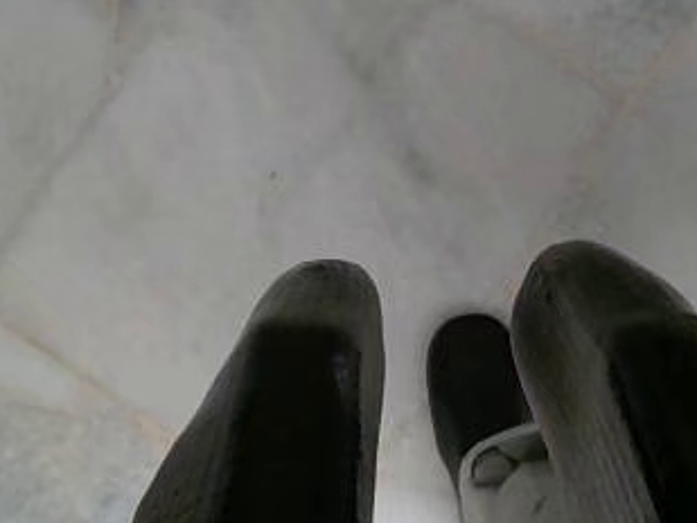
Find out if the surface at (431, 330) is farther than 0.3 meters from the camera
Answer: Yes
Guess how far the surface at (251, 237) is from the lens. Report lengths in metres.
Answer: 0.656 meters
Estimate depth: the surface at (165, 233). Report lengths in metres.
Answer: 0.661 meters
Camera distance of the surface at (526, 143) in metres?
Answer: 0.642 meters
what depth is the surface at (307, 170) at
Report lengths in metres.
Answer: 0.655 meters
Looking at this photo, what's the depth of the surface at (346, 154) in metres?
Answer: 0.653 meters
How far is it from the surface at (346, 154) over to the surface at (307, 170) in metres?
Answer: 0.029 meters
